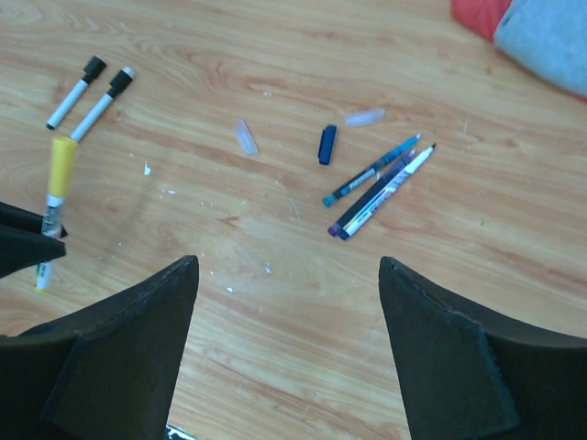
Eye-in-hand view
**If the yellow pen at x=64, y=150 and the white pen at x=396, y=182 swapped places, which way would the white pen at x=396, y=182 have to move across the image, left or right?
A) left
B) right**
A

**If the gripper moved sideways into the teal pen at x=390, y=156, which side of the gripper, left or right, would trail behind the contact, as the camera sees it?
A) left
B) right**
A

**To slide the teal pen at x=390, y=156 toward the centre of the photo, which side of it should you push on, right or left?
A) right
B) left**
A

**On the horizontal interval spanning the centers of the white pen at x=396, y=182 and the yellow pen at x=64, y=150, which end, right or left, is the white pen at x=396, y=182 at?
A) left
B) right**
B

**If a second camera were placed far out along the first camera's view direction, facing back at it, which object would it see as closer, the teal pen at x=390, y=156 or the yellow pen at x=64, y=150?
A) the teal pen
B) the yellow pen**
A

